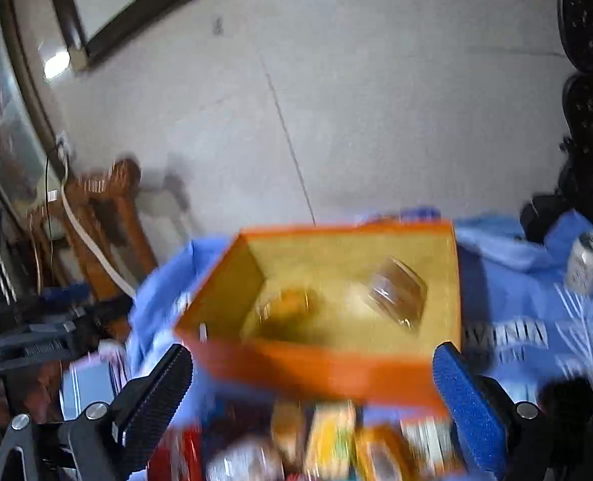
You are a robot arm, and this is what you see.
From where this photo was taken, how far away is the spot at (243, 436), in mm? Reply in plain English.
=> Depth: 307 millimetres.
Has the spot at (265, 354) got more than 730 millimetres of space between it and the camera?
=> No.
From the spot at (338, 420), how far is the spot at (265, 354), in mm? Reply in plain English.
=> approx 116 millimetres
